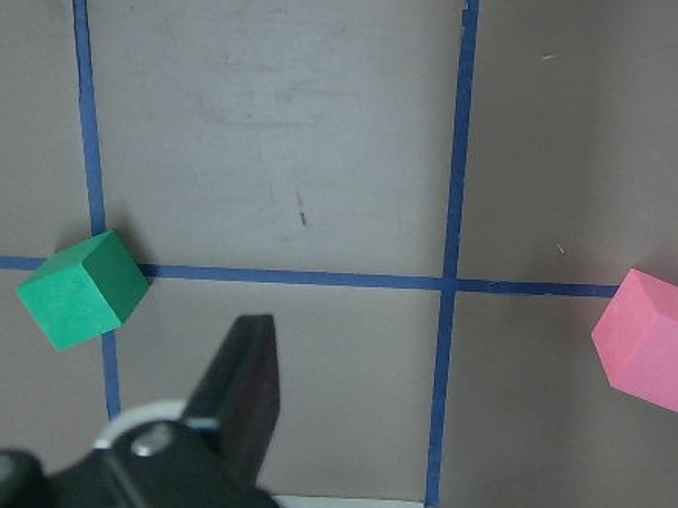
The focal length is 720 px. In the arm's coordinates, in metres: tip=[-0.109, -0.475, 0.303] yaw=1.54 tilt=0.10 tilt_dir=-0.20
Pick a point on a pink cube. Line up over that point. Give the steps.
Pink cube: at (655, 340)
Going straight down, the gripper lands at: (476, 65)
Offset right in the picture ≈ 0.110 m
Offset up in the picture ≈ -0.166 m
Picture right, in the arm's axes = (cos(yaw), sin(yaw)) = (cos(1.54), sin(1.54)) = (0.031, 1.000)
Picture up, in the arm's axes = (-sin(yaw), cos(yaw)) = (-1.000, 0.031)
Move = offset right × picture right + offset up × picture up = 0.110 × (0.031, 1.000) + (-0.166) × (-1.000, 0.031) = (0.169, 0.105) m
New position = tip + move = (-0.109, -0.475) + (0.169, 0.105) = (0.060, -0.370) m
Distance to move = √(0.169² + 0.105²) = 0.199 m
Lined up before the move (within 0.02 m)? 0.199 ≥ 0.02, so no
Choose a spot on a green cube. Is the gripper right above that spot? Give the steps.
Green cube: at (84, 287)
Going straight down, the gripper lands at: (476, 65)
Offset right in the picture ≈ -0.245 m
Offset up in the picture ≈ -0.125 m
Picture right, in the arm's axes = (cos(yaw), sin(yaw)) = (cos(1.54), sin(1.54)) = (0.031, 1.000)
Picture up, in the arm's axes = (-sin(yaw), cos(yaw)) = (-1.000, 0.031)
Move = offset right × picture right + offset up × picture up = -0.245 × (0.031, 1.000) + (-0.125) × (-1.000, 0.031) = (0.117, -0.249) m
New position = tip + move = (-0.109, -0.475) + (0.117, -0.249) = (0.008, -0.724) m
Distance to move = √(0.117² + (-0.249)²) = 0.275 m
Lined up (within 0.02 m)? 0.275 ≥ 0.02, so no
